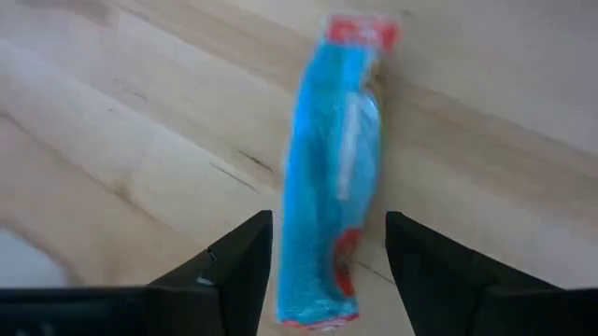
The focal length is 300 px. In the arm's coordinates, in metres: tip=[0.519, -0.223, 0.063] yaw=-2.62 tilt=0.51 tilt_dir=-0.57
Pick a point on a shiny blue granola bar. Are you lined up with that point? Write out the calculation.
Shiny blue granola bar: pixel (332, 177)
Spot straight below the gripper: (332, 222)
Gap right in the image ~ 0.001 m
Gap up in the image ~ 0.017 m
Image right, in the arm's axes = (cos(yaw), sin(yaw)) = (cos(-2.62), sin(-2.62)) = (-0.867, -0.498)
Image up, in the arm's axes = (-sin(yaw), cos(yaw)) = (0.498, -0.867)
Move = gap right * image right + gap up * image up = 0.001 * (-0.867, -0.498) + 0.017 * (0.498, -0.867) = (0.008, -0.015) m
Goal = tip + move = (0.519, -0.223) + (0.008, -0.015) = (0.527, -0.238) m
Distance to move = sqrt(0.008**2 + (-0.015)**2) = 0.017 m
Lined up (within 0.02 m)? 0.017 < 0.02, so yes
